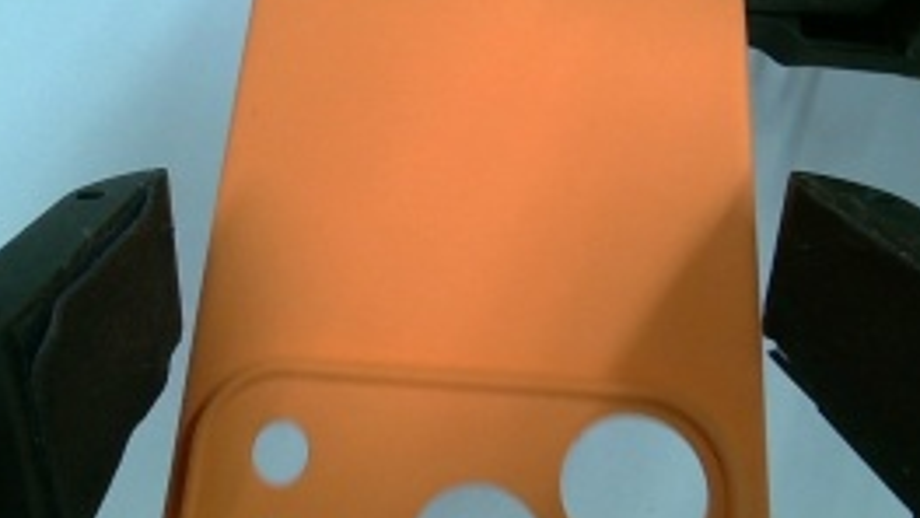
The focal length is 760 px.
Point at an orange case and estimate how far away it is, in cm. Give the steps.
Position in the image: (480, 267)
Opposite edges: (218, 213), (753, 213)
Size in the image = 753 - 218 = 535 px
Actual size: about 6.2 cm
Depth = focal length * actual size / size in the image = 760 * 6.2 / 535 = 8.8 cm
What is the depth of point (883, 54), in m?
0.135
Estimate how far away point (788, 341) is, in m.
0.088
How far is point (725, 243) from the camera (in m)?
0.087
